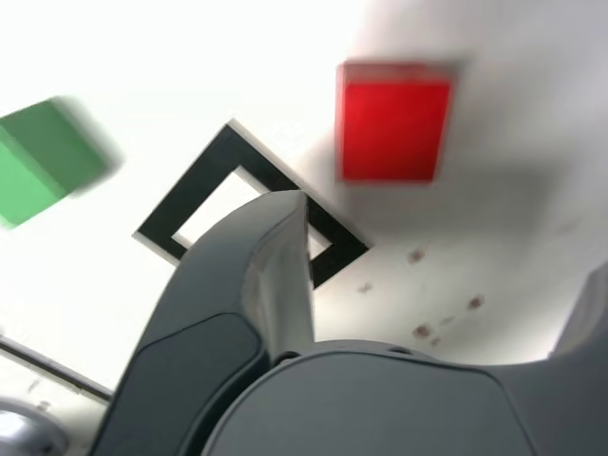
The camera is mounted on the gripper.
Question: How far apart, point to point, are the surface at 161,223 and the surface at 386,81, in mm?
Answer: About 152 millimetres.

Question: What's the depth to the surface at 381,126, in mm?
Answer: About 137 millimetres.

Question: Can you tell how far the surface at 161,223 is from the camera, in mm?
Answer: About 219 millimetres.

Question: I need to know which of the red cube at 395,120 and the surface at 518,104 is farther from the camera.
Answer: The surface at 518,104.

Question: I'm trying to figure out how much farther back the surface at 332,299 is than the surface at 386,81. Any idea, in mm?
Answer: About 112 millimetres.

Question: From the camera, how far is the surface at 441,36, in mm?
Answer: About 155 millimetres.

Question: At what distance from the camera does the surface at 486,74 appear, in mm?
Answer: About 162 millimetres.

Question: Between the surface at 486,74 and the red cube at 395,120, how far is it, in mm?
Answer: About 61 millimetres.

